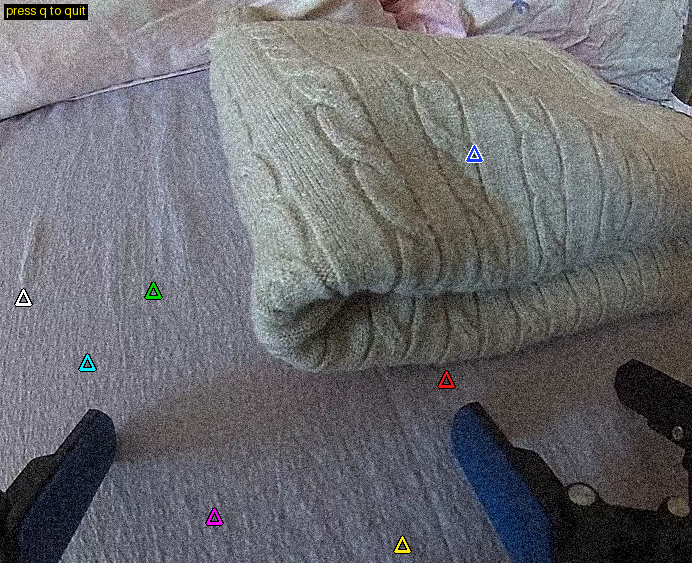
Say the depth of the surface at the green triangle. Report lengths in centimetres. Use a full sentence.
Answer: Relative to the camera, the surface at the green triangle sits at a depth of 12.8cm.
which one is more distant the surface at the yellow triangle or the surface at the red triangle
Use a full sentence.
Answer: Out of the surface at the yellow triangle and the surface at the red triangle, the one further from the camera is the surface at the red triangle.
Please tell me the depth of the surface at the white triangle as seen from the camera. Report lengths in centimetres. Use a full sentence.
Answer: From where the picture was taken, the surface at the white triangle is about 11.7cm away.
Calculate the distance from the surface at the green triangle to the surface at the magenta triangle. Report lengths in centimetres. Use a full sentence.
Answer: In the real scene, the surface at the green triangle and the surface at the magenta triangle are separated by 7.8cm, point to point.
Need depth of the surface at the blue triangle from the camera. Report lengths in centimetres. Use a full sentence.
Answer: From the lens, the surface at the blue triangle is about 10.1cm away.
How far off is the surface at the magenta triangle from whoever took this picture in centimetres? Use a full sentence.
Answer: The surface at the magenta triangle sits 8.8cm from the camera.
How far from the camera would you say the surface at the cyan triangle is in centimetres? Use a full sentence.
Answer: The distance from the camera to the surface at the cyan triangle is 10.8cm.
